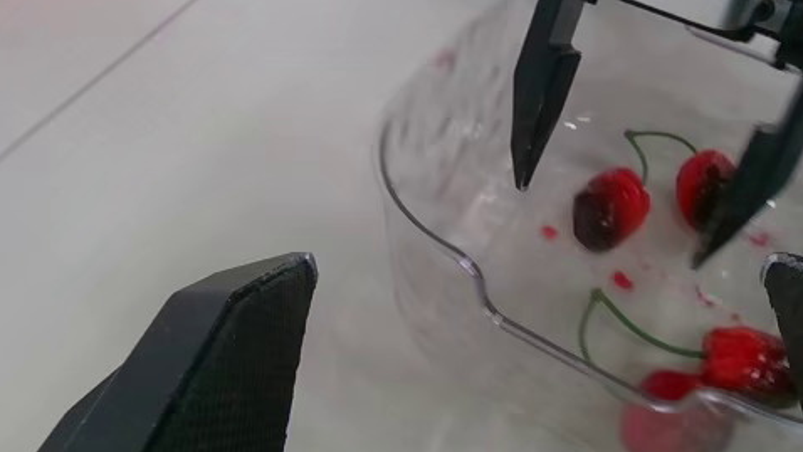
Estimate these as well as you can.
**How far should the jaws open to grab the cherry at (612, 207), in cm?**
3.0 centimetres

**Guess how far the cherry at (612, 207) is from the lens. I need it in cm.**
23.5 centimetres

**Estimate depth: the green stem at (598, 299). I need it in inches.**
9.2 inches

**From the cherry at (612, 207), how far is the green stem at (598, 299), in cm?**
3.3 centimetres

